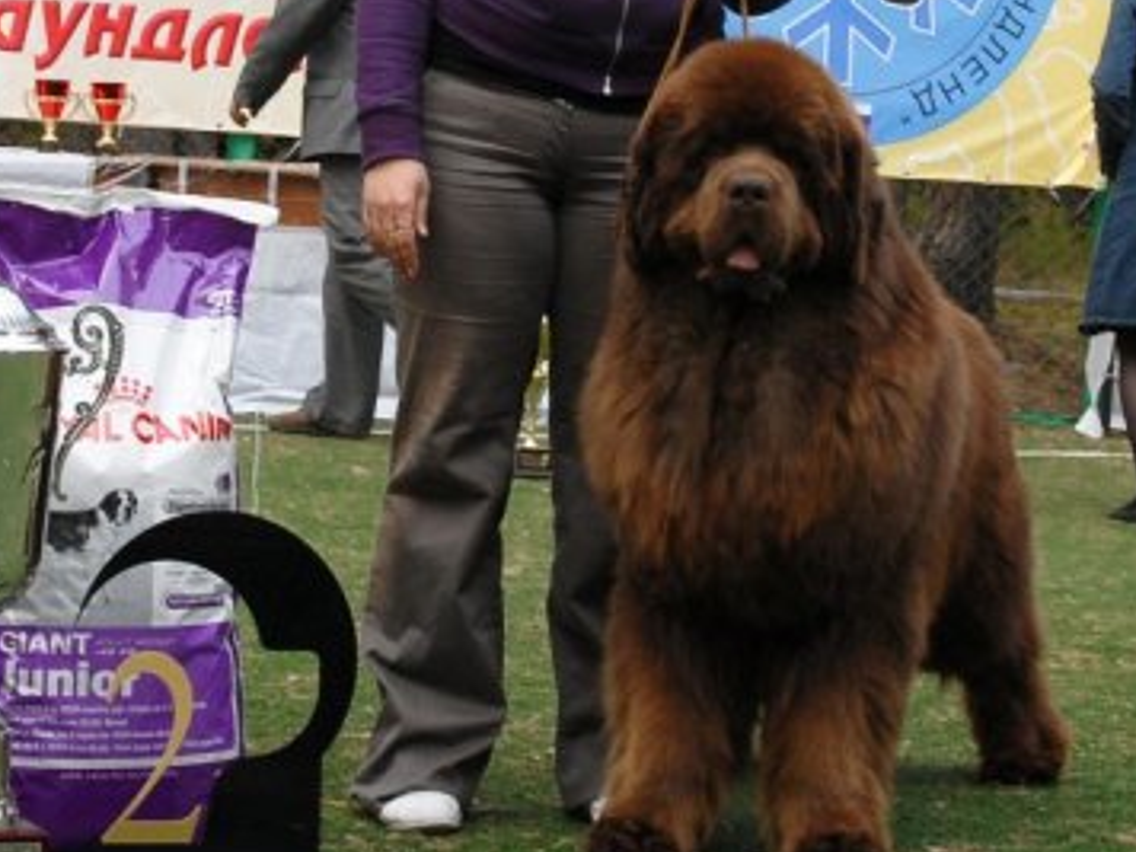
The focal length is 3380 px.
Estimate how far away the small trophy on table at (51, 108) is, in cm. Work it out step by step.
Endpoints: (51, 78), (51, 148)
Physical size ≈ 23.0 cm
Size in the image = 148 − 78 = 70 px
Depth = focal length × physical size ÷ size in the image = 3380 × 23.0 ÷ 70 = 1110.6 cm
